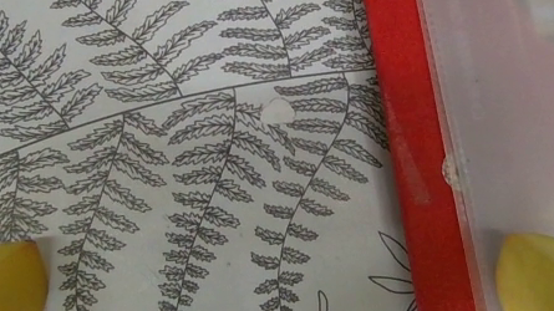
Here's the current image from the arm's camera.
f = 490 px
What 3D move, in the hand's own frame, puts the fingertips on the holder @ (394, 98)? Right: 2.7 centimeters / up: 2.3 centimeters / forward: 2.6 centimeters.
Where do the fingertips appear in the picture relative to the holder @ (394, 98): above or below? Below.
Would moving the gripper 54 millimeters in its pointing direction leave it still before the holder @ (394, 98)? No.
